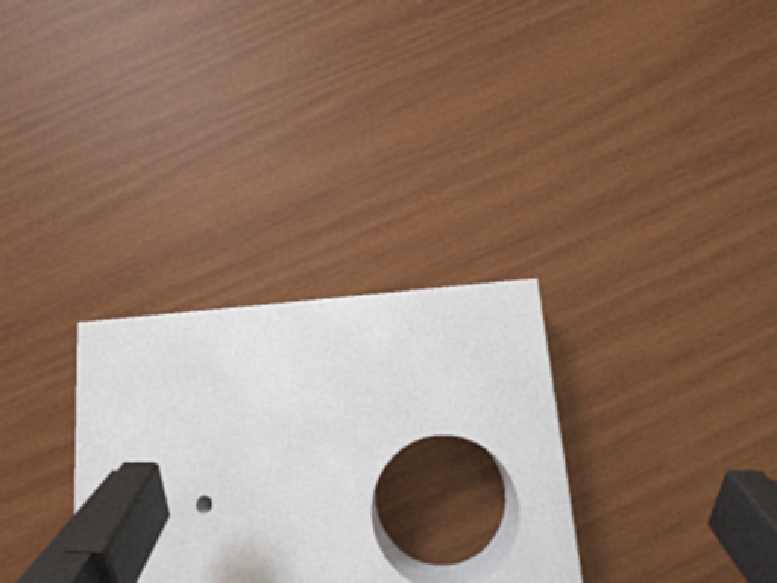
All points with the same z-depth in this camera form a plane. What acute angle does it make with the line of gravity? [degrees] 80
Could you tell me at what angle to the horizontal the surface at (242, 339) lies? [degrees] 0
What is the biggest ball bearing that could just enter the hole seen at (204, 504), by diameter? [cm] 0.4
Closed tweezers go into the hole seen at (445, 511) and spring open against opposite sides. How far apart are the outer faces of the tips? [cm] 3.5
